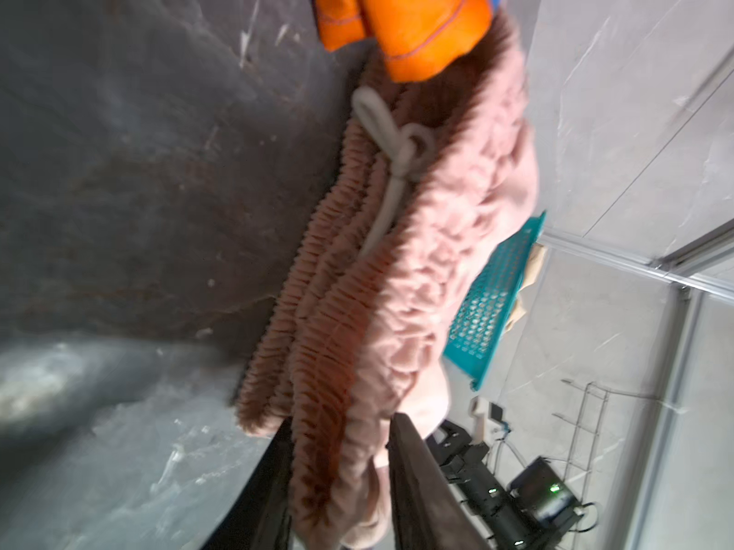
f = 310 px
Prompt: What is the Euclidean distance between the spot at (123, 343) and the waistband at (325, 305)?
Response: Roughly 5.0 cm in a straight line.

Prompt: From this vantage point, how far off is the waistband at (325, 305)?
Response: The depth is 9.4 cm.

Prompt: Let me know the depth of the spot at (123, 343).
Response: The camera is 6.4 cm from the spot at (123, 343).

Prompt: is the spot at (634, 316) nearer to camera compared to the spot at (371, 394)
Response: no

Prompt: How far from the spot at (610, 511) is the spot at (634, 316)?
Response: Roughly 40.4 cm.

Prompt: How much distance separates the camera from the spot at (375, 375)?
Response: Depth: 8.3 cm.

